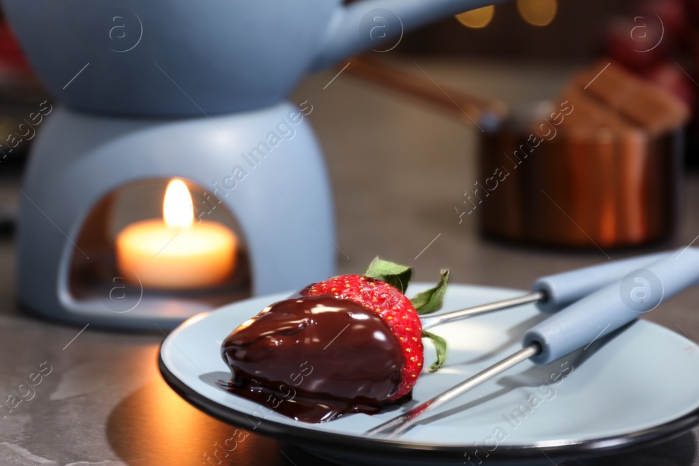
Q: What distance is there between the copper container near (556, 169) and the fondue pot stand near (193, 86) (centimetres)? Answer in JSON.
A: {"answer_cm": 16.5}
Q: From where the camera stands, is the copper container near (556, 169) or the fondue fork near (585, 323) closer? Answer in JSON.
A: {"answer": "fondue fork"}
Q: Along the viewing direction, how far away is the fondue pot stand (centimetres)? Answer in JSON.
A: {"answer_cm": 56.6}
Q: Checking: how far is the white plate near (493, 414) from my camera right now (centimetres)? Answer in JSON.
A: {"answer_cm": 48.0}
